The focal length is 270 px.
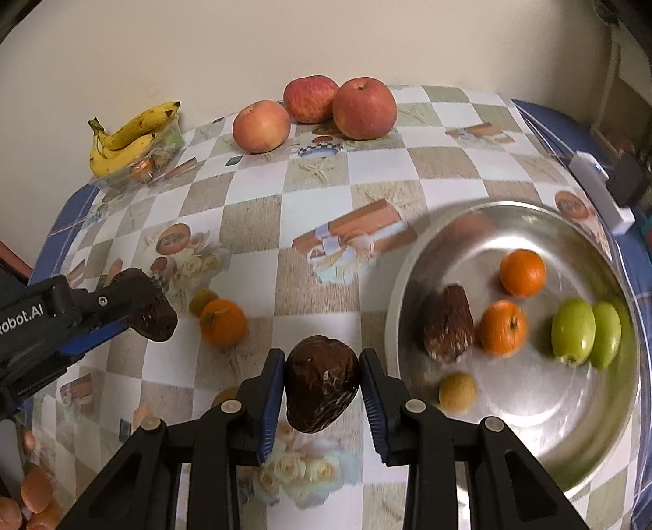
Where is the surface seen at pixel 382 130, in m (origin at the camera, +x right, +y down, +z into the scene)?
(0.065, -0.154, 0.275)

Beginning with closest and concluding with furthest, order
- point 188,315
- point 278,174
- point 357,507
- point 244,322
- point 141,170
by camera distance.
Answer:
point 357,507
point 244,322
point 188,315
point 278,174
point 141,170

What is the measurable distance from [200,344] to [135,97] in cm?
47.9

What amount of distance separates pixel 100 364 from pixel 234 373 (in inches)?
7.24

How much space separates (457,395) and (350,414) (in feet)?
0.230

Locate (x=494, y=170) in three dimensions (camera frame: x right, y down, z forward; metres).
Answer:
(0.176, -0.103, 0.231)

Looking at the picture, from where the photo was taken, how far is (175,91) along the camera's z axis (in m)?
0.350

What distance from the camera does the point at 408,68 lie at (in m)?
0.335

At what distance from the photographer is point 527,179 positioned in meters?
0.218

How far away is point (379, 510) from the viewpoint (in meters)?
0.116

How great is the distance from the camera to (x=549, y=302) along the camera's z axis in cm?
16.5

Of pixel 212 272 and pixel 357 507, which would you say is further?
pixel 212 272

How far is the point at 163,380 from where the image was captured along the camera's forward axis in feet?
0.615

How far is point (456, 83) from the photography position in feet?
1.123

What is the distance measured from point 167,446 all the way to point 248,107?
34.7 centimetres

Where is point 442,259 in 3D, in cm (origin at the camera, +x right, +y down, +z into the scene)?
(8.6, -0.6, 18.7)

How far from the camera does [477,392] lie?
13.5 centimetres

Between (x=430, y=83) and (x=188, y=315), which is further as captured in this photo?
(x=430, y=83)

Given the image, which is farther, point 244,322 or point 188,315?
point 188,315

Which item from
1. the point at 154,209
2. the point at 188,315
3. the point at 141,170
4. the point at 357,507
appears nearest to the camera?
the point at 357,507

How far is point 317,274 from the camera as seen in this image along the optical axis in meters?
0.214

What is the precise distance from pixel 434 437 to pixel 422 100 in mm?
415

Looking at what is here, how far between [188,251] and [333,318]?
170mm
